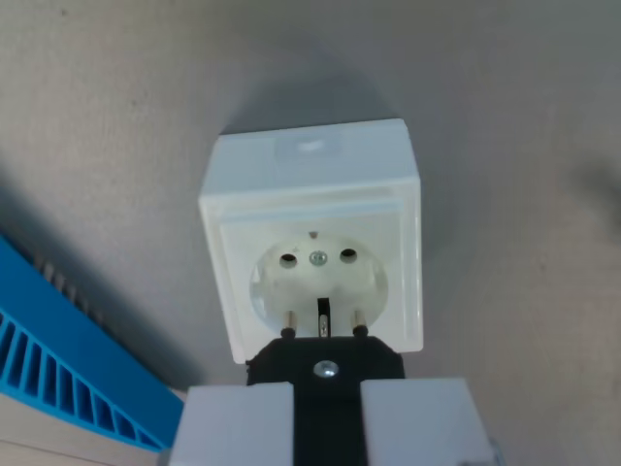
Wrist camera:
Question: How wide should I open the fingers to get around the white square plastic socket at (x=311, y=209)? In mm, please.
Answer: Approximately 58 millimetres.

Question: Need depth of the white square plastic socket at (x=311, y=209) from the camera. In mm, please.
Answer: Approximately 157 millimetres.

